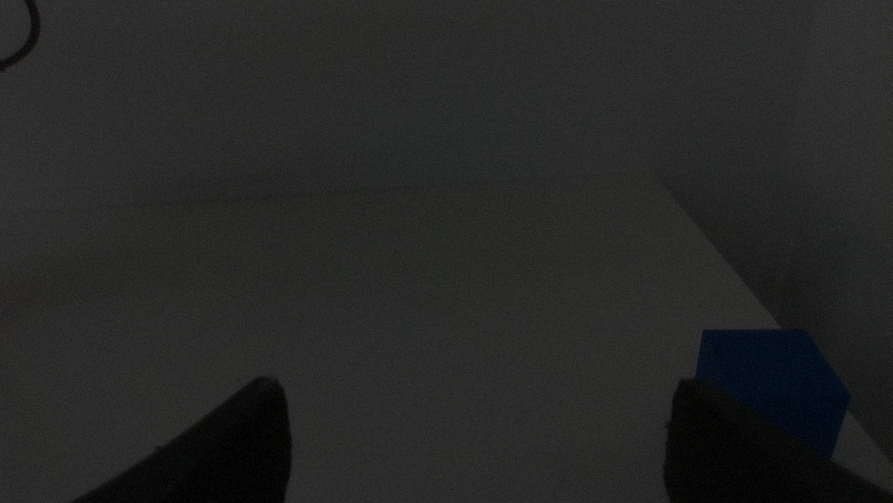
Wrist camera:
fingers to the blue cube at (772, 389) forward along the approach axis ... 0.142m.
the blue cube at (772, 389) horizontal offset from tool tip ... Right 0.137m.
